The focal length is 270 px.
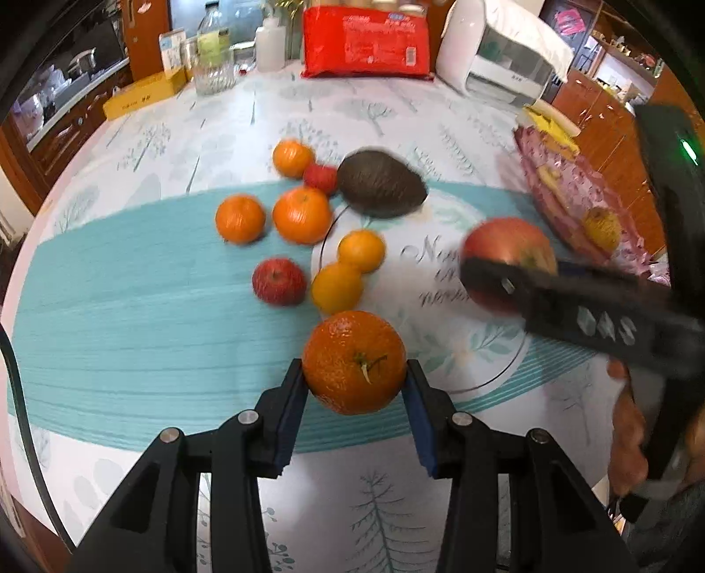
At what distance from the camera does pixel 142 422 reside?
0.132 meters

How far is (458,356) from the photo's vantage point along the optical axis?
18.5cm

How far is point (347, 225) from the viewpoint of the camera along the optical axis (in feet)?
0.734

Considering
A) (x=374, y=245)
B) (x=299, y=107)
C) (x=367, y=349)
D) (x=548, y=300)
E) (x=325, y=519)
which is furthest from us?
(x=299, y=107)

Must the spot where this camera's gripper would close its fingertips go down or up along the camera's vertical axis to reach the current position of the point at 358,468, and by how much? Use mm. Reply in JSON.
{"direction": "down", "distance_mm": 71}

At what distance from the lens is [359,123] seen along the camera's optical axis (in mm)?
308

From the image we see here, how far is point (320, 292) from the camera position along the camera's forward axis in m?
0.167

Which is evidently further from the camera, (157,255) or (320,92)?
(320,92)

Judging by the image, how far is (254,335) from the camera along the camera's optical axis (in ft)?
0.568

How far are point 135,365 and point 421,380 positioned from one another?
0.193 m

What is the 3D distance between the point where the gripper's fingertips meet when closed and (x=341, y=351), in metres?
0.036

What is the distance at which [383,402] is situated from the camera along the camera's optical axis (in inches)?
3.93

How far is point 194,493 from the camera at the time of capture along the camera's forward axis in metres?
0.054

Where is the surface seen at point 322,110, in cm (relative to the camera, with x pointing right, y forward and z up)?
(-4.0, 31.7, 26.8)

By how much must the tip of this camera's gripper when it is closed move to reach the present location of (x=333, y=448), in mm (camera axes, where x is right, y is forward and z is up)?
(-10, 18, -58)

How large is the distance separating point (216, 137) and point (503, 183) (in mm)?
379

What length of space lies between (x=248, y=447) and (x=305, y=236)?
0.153 metres

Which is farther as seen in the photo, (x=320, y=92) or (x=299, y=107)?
(x=320, y=92)

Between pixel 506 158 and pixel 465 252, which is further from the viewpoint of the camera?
pixel 506 158

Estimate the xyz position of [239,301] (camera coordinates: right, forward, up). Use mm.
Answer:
(-79, 182, -2)

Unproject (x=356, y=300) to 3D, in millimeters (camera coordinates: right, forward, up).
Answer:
(3, 175, -1)

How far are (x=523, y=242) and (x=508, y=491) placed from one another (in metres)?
0.177

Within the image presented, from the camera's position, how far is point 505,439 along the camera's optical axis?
65 millimetres

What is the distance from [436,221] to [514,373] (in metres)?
0.154

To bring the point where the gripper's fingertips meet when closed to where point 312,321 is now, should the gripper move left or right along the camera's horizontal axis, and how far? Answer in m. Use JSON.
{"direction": "left", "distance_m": 0.026}

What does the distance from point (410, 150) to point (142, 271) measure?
1.046 feet

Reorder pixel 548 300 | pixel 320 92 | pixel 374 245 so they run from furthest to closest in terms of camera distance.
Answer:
pixel 320 92, pixel 374 245, pixel 548 300
